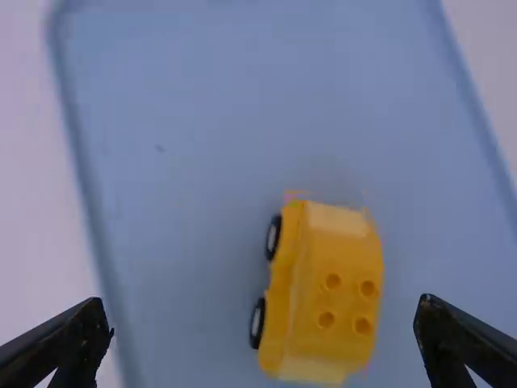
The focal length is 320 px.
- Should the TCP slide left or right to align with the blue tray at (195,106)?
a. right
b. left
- b
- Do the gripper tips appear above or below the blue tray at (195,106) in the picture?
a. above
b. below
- b
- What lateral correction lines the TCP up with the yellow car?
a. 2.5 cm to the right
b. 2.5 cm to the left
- a
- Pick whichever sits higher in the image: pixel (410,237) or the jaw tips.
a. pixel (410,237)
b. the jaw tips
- a
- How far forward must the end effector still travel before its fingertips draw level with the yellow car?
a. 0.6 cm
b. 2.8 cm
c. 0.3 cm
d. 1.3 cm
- b
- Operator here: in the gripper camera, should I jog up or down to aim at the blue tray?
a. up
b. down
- a
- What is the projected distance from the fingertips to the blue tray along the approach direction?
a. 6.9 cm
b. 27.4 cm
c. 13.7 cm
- c
